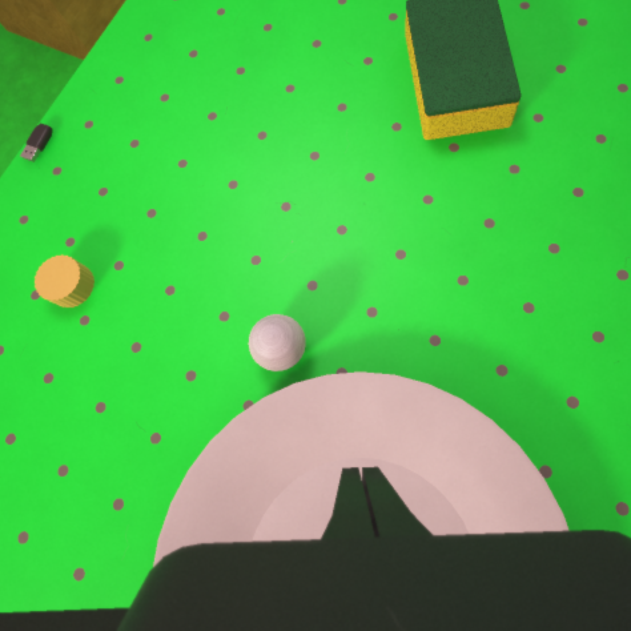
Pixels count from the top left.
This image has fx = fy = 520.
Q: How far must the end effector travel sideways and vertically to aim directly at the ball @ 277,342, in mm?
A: left: 39 mm / up: 4 mm
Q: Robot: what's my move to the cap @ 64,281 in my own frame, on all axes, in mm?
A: left: 206 mm / up: 42 mm / forward: 268 mm
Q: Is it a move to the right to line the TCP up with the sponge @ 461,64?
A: yep
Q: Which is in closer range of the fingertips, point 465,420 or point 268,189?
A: point 465,420
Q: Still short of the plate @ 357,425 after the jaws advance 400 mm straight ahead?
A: nope
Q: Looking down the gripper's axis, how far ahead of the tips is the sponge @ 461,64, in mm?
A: about 268 mm
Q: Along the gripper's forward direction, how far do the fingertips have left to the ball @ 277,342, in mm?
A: about 205 mm
